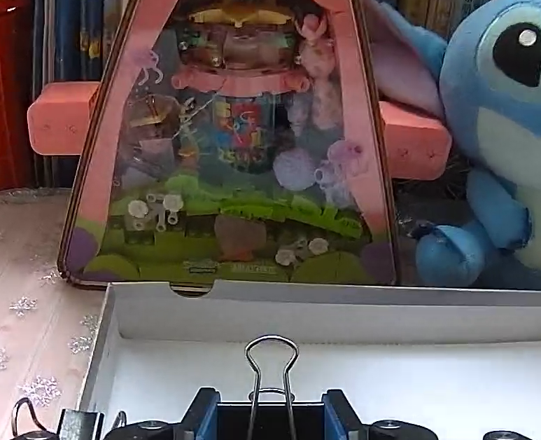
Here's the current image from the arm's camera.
- Compare the depth of the spot at (375, 357) and the spot at (157, 432); which is closer to the camera?
- Going with the spot at (157, 432).
- The spot at (445, 122) vs the spot at (441, 21): is the first one nearer the camera? (Y/N)
- Y
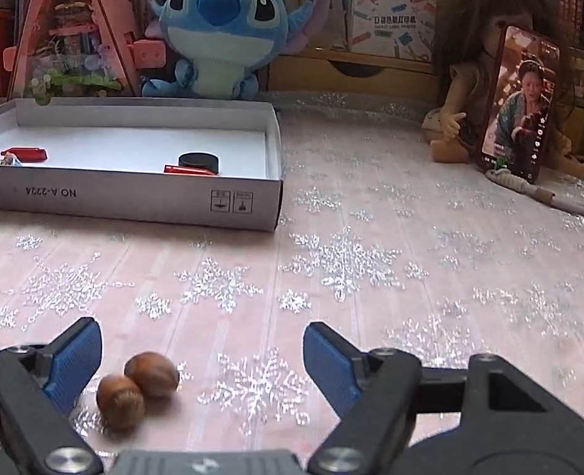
- Compare the depth of the spot at (108, 9) and the spot at (165, 349); which is closer to the camera?
- Going with the spot at (165, 349).
- The spot at (301, 84) vs the spot at (507, 145): is the first one nearer the camera? (Y/N)
- N
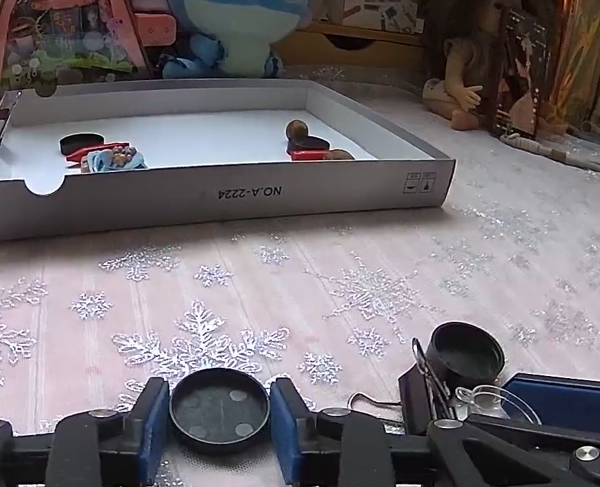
- Compare the depth of the spot at (38, 348) and the spot at (348, 201); which is closer to the camera?
- Going with the spot at (38, 348).
- The spot at (79, 160) vs the spot at (104, 75): is the first one nearer the camera? (Y/N)
- Y
